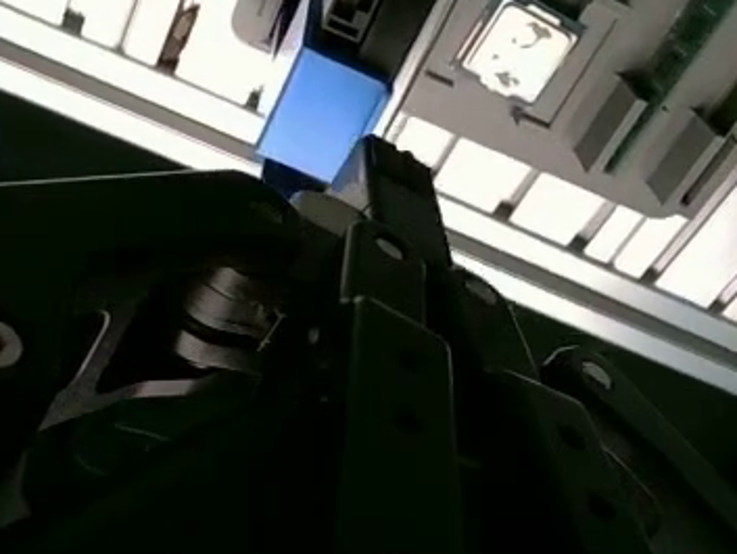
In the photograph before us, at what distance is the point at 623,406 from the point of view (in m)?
0.120

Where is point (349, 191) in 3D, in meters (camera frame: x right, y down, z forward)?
(-0.004, -0.016, 0.152)

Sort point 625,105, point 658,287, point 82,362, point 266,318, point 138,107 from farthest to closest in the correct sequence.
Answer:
1. point 658,287
2. point 138,107
3. point 625,105
4. point 266,318
5. point 82,362

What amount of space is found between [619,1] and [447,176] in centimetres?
9.8

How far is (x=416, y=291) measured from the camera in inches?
4.58

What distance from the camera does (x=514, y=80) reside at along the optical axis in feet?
1.040

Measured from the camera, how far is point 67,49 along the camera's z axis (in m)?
0.323

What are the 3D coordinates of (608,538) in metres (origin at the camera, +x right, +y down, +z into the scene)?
(0.023, 0.026, 0.083)

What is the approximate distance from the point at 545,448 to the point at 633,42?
0.268 m

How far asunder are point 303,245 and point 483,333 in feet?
0.094

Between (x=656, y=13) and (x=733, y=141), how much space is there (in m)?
0.059

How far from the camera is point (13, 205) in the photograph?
8.9 cm

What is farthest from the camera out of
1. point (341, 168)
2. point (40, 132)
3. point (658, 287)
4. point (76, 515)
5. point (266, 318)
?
point (40, 132)

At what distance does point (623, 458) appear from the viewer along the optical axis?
0.115 meters

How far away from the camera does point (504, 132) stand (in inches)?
13.43

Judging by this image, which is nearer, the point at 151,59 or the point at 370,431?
the point at 370,431

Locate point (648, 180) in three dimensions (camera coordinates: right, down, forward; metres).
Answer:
(0.116, -0.040, 0.351)

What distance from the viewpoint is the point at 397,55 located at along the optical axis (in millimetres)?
170

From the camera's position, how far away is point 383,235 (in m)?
0.126

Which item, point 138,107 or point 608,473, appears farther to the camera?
point 138,107

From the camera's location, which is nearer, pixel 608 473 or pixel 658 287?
pixel 608 473

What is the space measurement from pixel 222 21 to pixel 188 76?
2.7 centimetres

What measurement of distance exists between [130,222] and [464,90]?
249 mm
